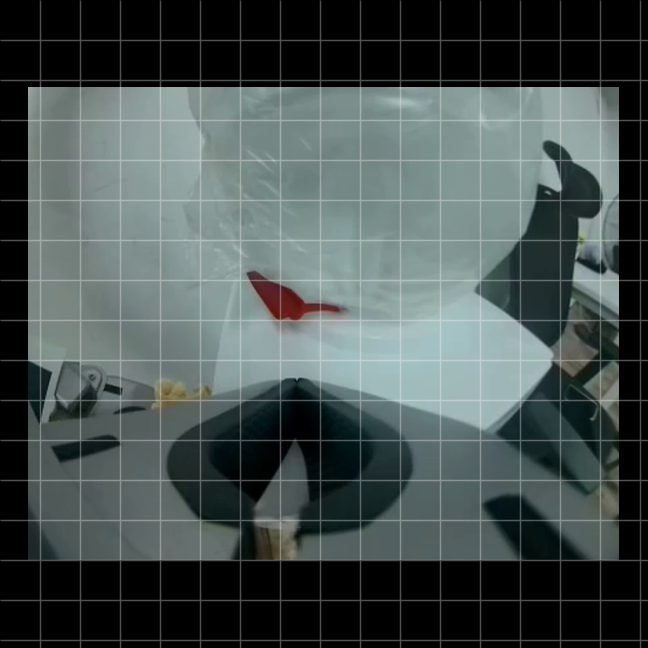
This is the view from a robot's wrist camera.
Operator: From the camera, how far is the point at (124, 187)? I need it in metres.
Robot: 0.153
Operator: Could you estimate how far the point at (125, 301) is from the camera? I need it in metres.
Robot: 0.235
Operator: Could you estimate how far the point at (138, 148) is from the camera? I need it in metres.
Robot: 0.133
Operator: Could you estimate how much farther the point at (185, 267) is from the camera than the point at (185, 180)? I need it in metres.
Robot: 0.062
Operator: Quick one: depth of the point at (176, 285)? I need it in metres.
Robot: 0.254
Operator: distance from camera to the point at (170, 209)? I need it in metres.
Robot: 0.196
